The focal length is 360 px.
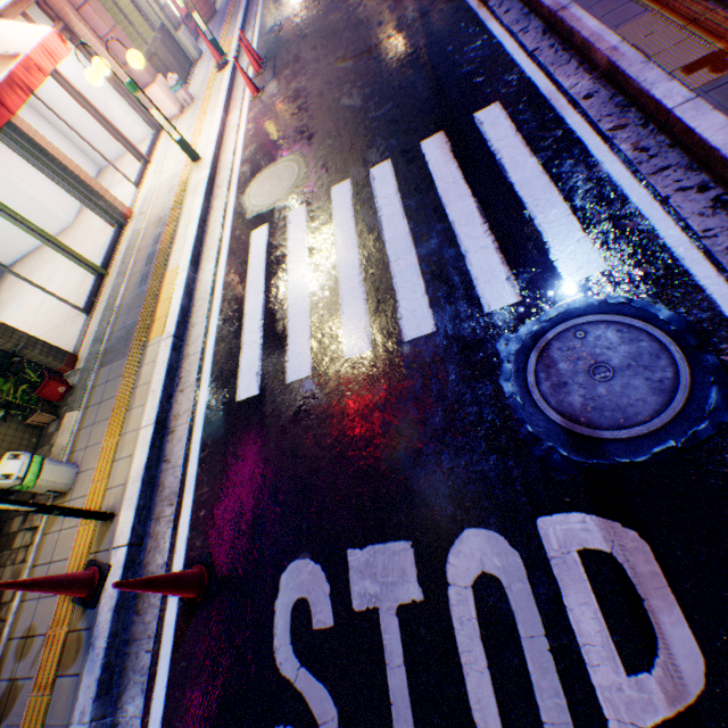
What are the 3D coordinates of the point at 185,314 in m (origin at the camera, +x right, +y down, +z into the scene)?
(-2.76, -0.77, 5.65)

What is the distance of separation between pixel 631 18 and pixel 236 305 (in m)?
5.91

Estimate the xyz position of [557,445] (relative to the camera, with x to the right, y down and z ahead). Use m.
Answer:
(1.44, 0.60, 2.70)

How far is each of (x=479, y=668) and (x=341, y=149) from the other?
265 inches

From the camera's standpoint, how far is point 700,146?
313 cm

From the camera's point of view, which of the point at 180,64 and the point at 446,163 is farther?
the point at 180,64

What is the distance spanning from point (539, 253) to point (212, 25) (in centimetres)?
1826

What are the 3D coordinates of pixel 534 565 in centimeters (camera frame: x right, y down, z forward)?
(114, 135, 244)

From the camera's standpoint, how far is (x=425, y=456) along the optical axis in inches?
122

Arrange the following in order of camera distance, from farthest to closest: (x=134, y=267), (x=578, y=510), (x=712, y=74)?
(x=134, y=267) > (x=712, y=74) > (x=578, y=510)

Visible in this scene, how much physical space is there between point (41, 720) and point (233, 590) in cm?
210

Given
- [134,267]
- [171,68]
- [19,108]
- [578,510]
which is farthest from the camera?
[171,68]

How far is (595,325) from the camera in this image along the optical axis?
2977mm

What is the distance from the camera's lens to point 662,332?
2.74 meters

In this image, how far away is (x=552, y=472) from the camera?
2.64 meters

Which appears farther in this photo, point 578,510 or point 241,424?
point 241,424

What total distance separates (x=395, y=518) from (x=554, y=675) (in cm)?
133

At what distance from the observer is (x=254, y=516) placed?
356 cm

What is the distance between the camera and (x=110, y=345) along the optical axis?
600 cm

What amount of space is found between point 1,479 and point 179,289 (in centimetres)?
325

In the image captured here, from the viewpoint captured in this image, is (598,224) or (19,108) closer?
(598,224)

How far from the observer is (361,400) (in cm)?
363

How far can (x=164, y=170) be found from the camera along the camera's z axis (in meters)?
8.90
